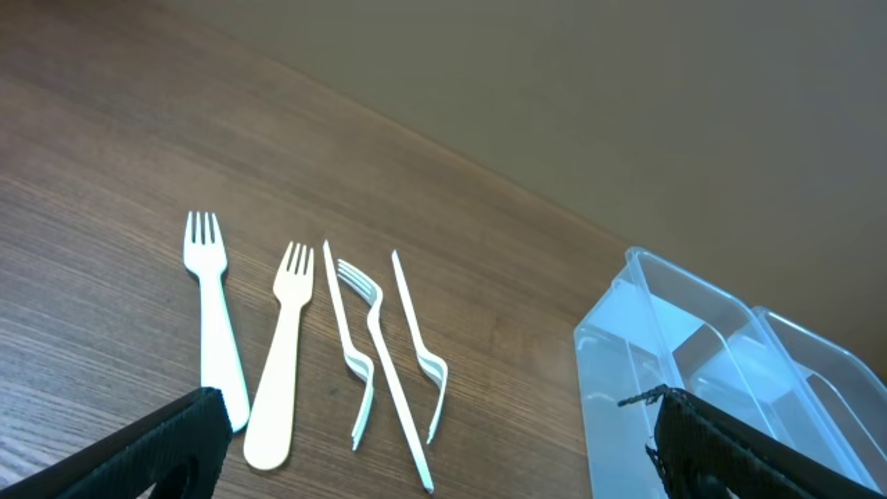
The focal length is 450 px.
Would packing the white plastic fork @ (358, 361) away shrink the tally of items left of the gripper in the camera's view?

yes

Which answer, right or left, is the mistaken side of the gripper where the utensil @ (269, 431) sits in the camera view?

right

